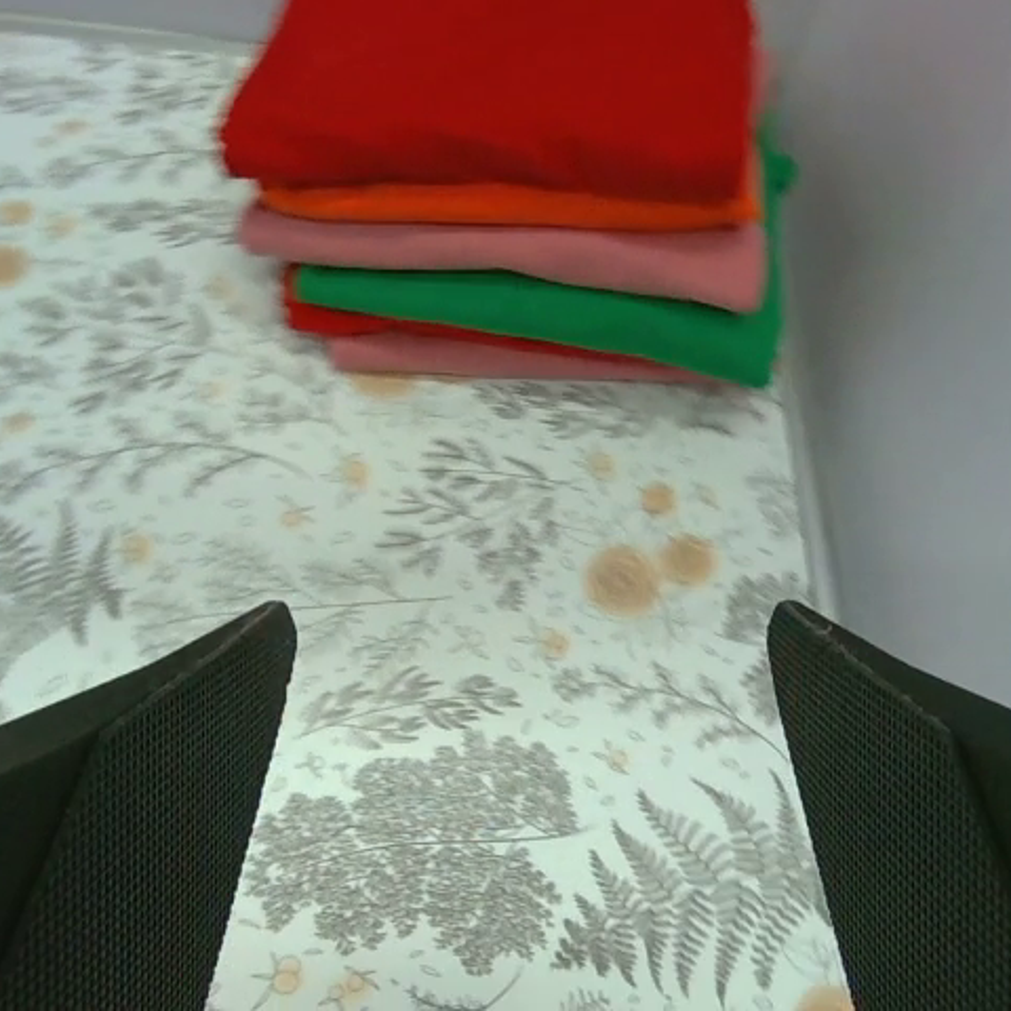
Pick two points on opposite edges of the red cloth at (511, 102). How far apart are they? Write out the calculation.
Real size ≈ 23.7 cm
Endpoints: (232, 102), (750, 102)
Apparent size = 750 - 232 = 518 px
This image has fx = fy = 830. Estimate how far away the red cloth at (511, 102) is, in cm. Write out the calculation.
Depth = focal length · real size / apparent size = 830 · 23.7 / 518 = 38.0 cm
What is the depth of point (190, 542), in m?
0.42
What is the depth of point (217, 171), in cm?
50.7
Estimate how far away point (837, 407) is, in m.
0.50
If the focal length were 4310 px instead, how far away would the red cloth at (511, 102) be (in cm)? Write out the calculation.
Depth = focal length · real size / apparent size = 4310 · 23.7 / 518 = 197.2 cm
